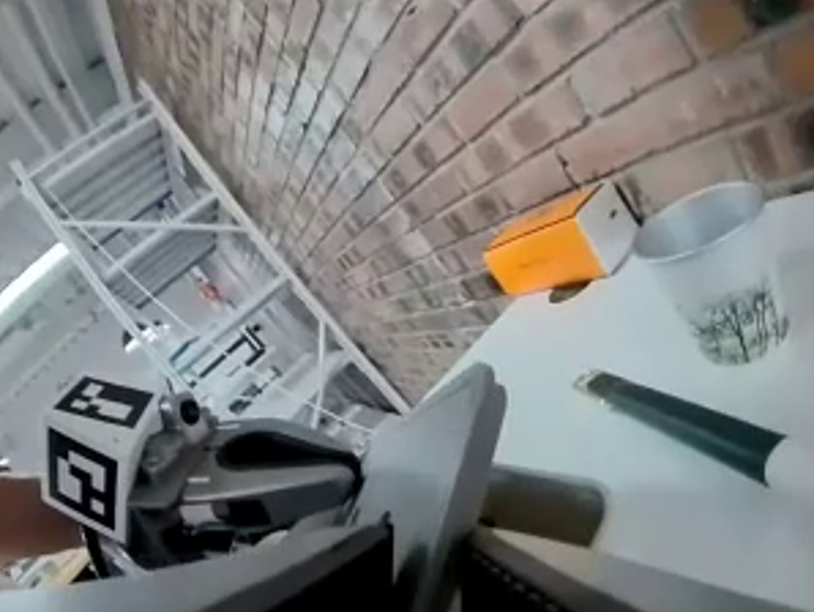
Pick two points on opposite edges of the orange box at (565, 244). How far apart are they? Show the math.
Actual size ≈ 18.8 cm
Edges: (491, 276), (636, 214)
Size in pixels = sqrt((636 - 491)^2 + (276 - 214)^2) = 158 px
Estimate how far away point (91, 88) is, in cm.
191.8
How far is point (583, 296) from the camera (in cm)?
41.1
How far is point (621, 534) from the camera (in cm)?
17.6
